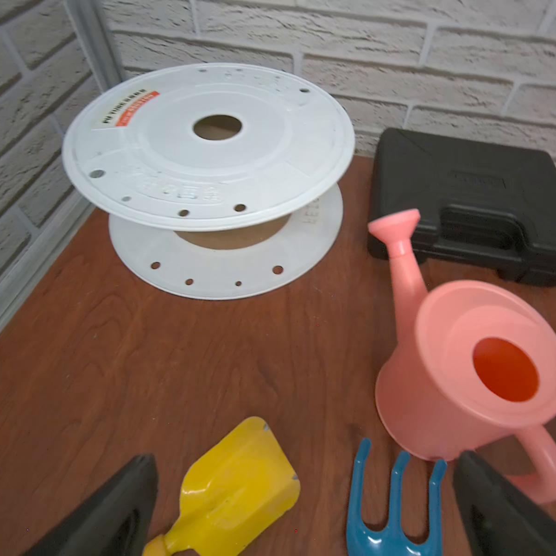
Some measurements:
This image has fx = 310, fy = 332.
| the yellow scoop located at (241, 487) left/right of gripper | left |
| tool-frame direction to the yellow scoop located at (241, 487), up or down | down |
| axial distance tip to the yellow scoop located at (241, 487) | 85 mm |
